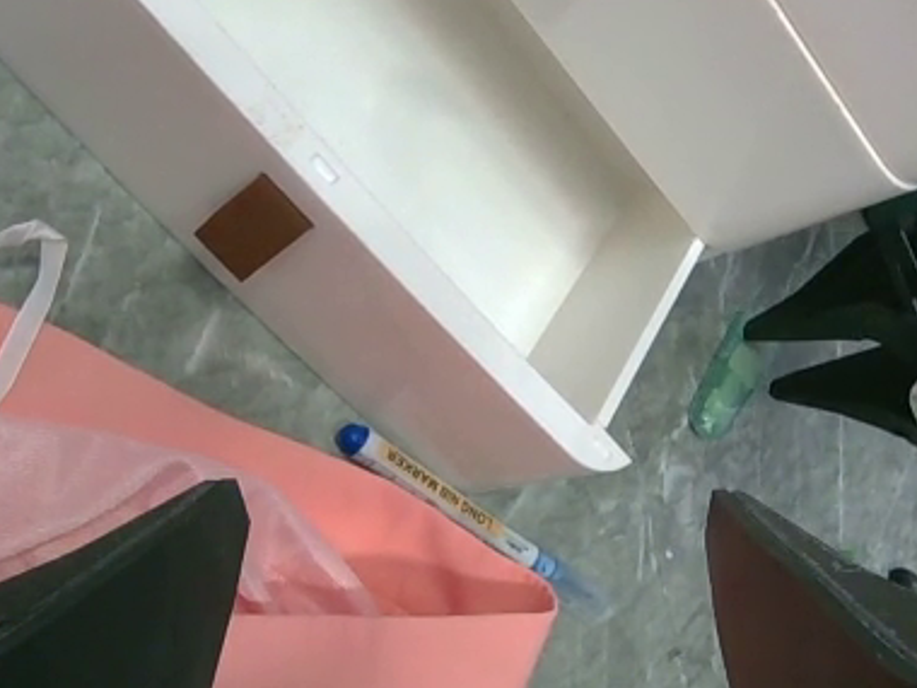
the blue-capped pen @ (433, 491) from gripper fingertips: 20 cm.
